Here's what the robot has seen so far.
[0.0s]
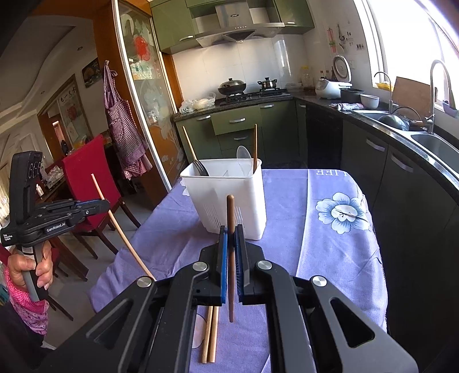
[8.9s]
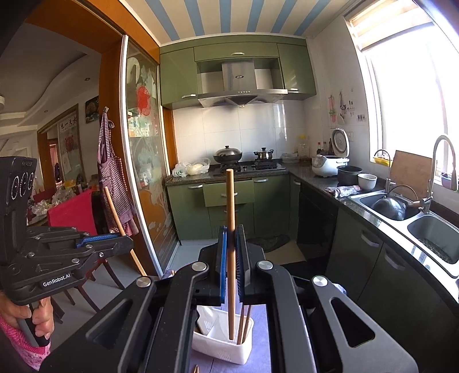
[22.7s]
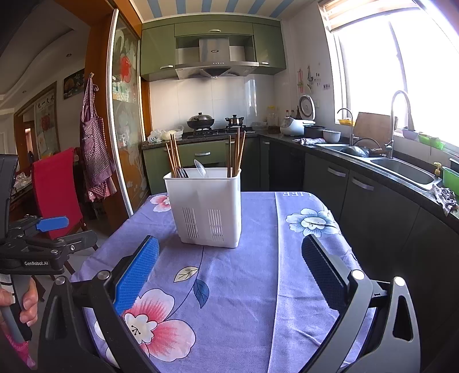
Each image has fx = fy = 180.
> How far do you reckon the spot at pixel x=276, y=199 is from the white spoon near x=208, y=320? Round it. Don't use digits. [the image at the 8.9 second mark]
one hundred sixty-one centimetres
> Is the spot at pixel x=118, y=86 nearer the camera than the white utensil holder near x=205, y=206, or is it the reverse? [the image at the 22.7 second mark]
the white utensil holder near x=205, y=206
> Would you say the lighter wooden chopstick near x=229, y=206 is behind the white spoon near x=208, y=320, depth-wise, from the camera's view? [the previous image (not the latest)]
no
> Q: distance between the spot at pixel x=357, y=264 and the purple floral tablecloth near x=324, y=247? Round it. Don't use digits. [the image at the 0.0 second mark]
eight centimetres
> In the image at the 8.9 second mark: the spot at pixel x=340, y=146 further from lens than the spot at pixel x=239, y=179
no
